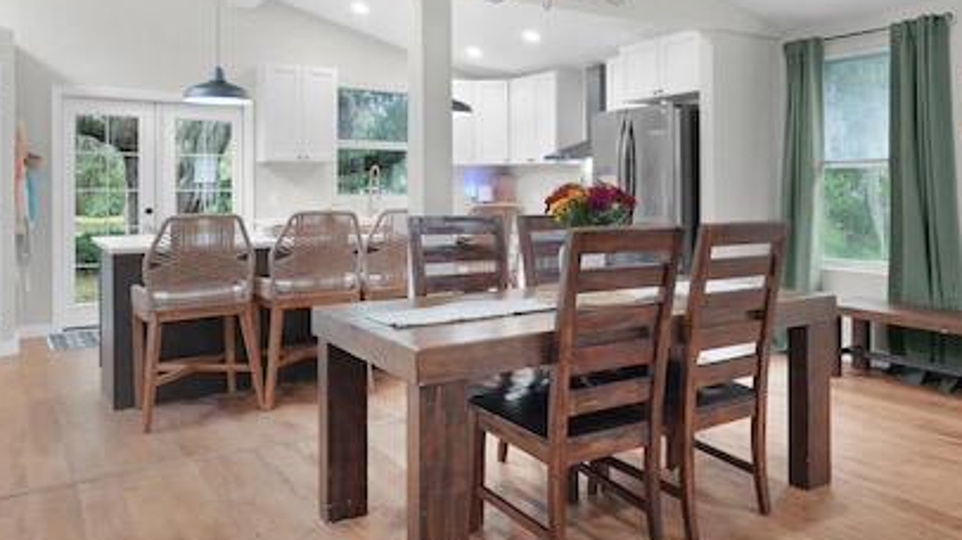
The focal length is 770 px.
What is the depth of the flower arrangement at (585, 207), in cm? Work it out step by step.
Edges: (544, 205), (636, 203)
Actual span ≈ 33.5 cm
Span in the image = sqrt((636 - 544)^2 + (205 - 203)^2) = 92 px
Distance from the camera = focal length * actual span / span in the image = 770 * 33.5 / 92 = 280.4 cm
